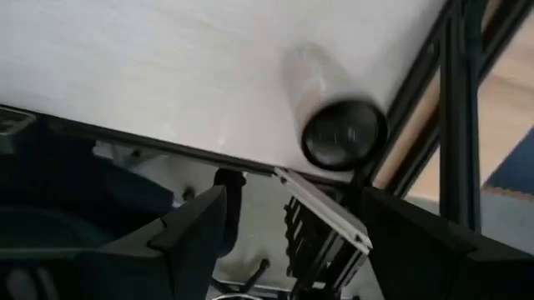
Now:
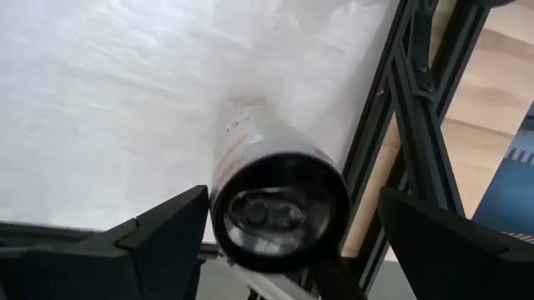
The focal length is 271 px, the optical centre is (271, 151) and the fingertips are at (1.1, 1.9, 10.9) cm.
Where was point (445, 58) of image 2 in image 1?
[500, 21]
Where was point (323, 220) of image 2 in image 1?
[368, 143]
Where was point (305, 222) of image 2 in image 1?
[356, 143]
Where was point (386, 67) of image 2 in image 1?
[441, 24]
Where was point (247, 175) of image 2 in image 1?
[324, 112]
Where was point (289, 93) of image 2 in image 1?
[346, 45]
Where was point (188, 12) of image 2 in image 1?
out of view
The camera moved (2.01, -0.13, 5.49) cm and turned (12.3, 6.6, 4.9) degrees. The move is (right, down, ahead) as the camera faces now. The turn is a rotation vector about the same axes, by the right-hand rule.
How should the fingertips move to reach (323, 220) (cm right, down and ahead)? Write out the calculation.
Match in image 1: (368, 143)
Lens distortion: small
Corrected for the turn = (368, 143) rotated by (-12.3, -6.6, -4.9) degrees = (336, 194)
Shift in y = 194 − 220 = -26 px
Pixels from centre = 194 − 151 = 43 px
Depth = (focal length × move down − pixels from centre × move ahead) / shift = (271 × (-0.13) − 43 × 5.49) / (-26) = (-35.23 − 236.07) / (-26) = -271.3 / (-26) = 10.4 cm
Right of the camera = (x − centre x) × depth / focal length = (323 − 271) × 10.4 / 271 = 2.0 cm
Down from the camera = (y − centre y) × depth / focal length = (220 − 151) × 10.4 / 271 = 2.6 cm
From the fingertips = (right, down, depth) − fingertips = (2.0, 2.6, 10.4) − (1.1, 1.9, 10.9) = (0.9, 0.7, -0.5) cm
If I closed now, would that point be between the fingertips? yes
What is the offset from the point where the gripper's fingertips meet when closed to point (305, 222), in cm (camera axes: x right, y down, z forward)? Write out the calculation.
Match in image 1: (356, 143)
Lens distortion: small
Corrected for the turn = (356, 143) rotated by (-12.3, -6.6, -4.9) degrees = (325, 195)
Shift in y = 195 − 222 = -27 px
Pixels from centre = 195 − 151 = 44 px
Depth = (focal length × move down − pixels from centre × move ahead) / shift = (271 × (-0.13) − 44 × 5.49) / (-27) = (-35.23 − 241.56) / (-27) = -276.79 / (-27) = 10.3 cm
Right of the camera = (x − centre x) × depth / focal length = (305 − 271) × 10.3 / 271 = 1.3 cm
Down from the camera = (y − centre y) × depth / focal length = (222 − 151) × 10.3 / 271 = 2.7 cm
From the fingertips = (right, down, depth) − fingertips = (1.3, 2.7, 10.3) − (1.1, 1.9, 10.9) = (0.2, 0.8, -0.6) cm
If I closed now, would that point be between the fingertips? yes
